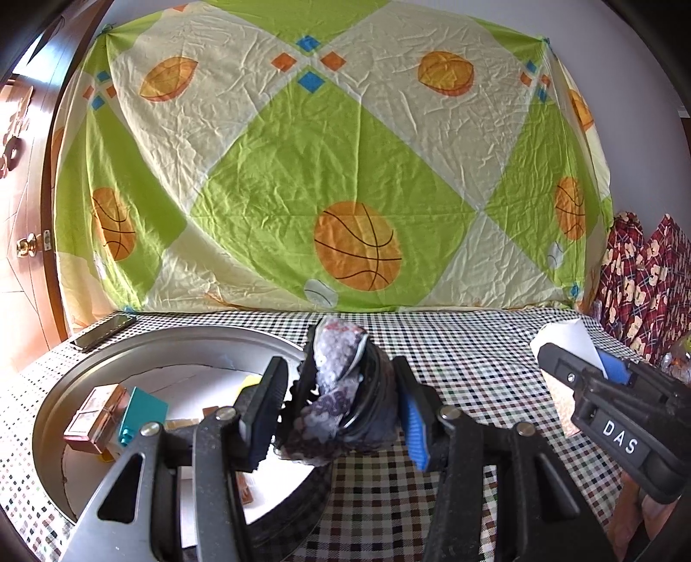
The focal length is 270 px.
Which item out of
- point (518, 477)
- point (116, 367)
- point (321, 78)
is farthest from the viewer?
point (321, 78)

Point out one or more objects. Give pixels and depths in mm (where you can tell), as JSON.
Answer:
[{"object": "teal block", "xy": [143, 413], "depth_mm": 138}, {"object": "phone", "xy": [104, 331]}, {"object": "round metal tin", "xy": [182, 342], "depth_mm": 269}, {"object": "pink box", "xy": [97, 417]}, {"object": "wooden door", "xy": [26, 216]}]

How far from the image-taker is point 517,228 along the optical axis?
1.465 feet

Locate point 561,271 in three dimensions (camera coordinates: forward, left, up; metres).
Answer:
(0.470, -0.545, 0.059)

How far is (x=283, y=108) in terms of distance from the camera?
361 millimetres

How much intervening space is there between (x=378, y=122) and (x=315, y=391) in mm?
443

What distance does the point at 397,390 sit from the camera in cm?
10.2

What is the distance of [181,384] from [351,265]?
325 mm

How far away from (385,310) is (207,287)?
345 millimetres

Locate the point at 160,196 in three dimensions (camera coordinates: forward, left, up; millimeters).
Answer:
(398, 342, 191)

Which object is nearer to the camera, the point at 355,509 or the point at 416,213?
the point at 355,509

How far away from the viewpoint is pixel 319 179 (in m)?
0.40

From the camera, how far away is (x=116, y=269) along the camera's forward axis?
407 mm

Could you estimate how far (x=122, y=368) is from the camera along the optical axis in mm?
219

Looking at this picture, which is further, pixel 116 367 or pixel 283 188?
pixel 283 188

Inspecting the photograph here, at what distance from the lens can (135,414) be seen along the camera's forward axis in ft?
0.43

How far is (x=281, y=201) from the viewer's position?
0.41 meters

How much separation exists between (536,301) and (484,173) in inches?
12.47
